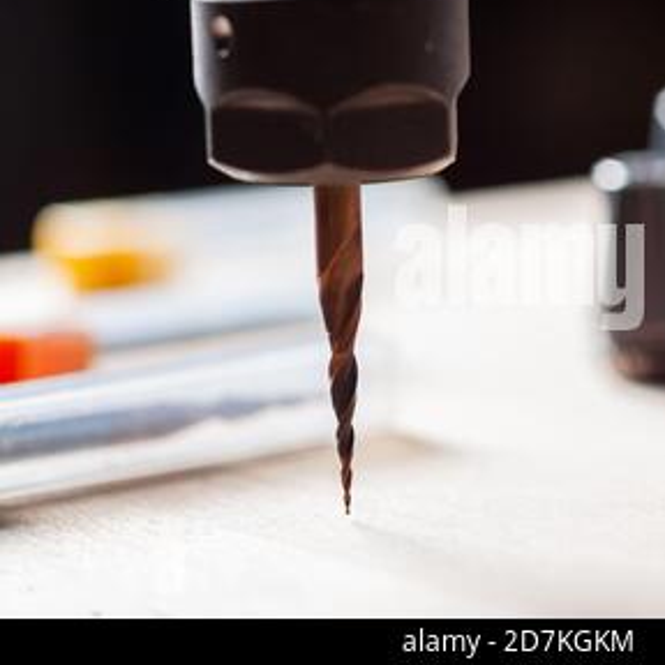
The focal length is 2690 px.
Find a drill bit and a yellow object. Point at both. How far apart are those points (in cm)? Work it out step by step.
Drill bit: pixel (340, 305), depth: about 17.8 cm
Yellow object: pixel (102, 245), depth: about 25.4 cm
Gap across the image: about 2.8 cm
Depth gap = 25.4 - 17.8 = 7.6 cm
Total distance = sqrt(gap across the image^2 + depth gap^2) = sqrt(2.8^2 + 7.6^2) = 8.1 cm
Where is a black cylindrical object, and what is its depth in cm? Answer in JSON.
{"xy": [661, 262], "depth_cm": 22.2}
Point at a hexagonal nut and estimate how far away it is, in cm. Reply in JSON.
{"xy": [333, 137], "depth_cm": 17.1}
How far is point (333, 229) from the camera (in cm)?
17.7
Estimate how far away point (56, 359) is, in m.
0.209
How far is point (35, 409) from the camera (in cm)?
19.7
